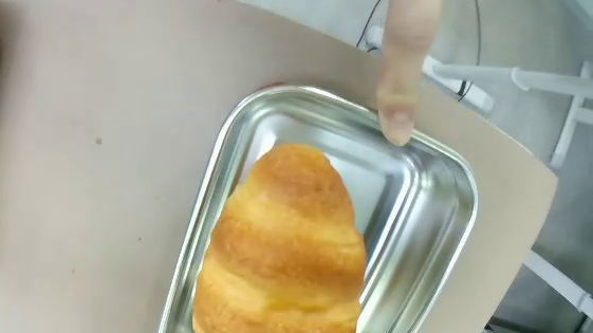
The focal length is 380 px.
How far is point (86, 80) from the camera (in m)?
0.186
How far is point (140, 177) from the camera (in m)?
0.206
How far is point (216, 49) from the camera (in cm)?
18.4
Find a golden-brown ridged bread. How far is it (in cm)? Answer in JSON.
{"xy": [281, 275], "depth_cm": 9.4}
